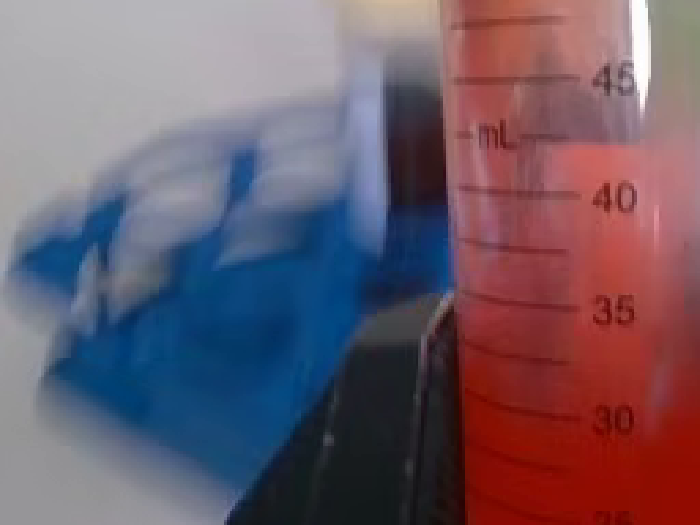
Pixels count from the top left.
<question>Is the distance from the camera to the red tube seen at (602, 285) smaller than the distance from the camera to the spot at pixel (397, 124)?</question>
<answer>yes</answer>
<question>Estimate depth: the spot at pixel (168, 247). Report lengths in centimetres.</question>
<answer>28.6 centimetres</answer>
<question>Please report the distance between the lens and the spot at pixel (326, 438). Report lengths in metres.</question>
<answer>0.079 metres</answer>
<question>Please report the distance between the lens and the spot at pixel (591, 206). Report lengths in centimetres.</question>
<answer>8.4 centimetres</answer>
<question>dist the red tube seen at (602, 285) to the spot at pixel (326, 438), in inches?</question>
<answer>1.0 inches</answer>
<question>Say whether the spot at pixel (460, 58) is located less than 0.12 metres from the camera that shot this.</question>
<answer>yes</answer>
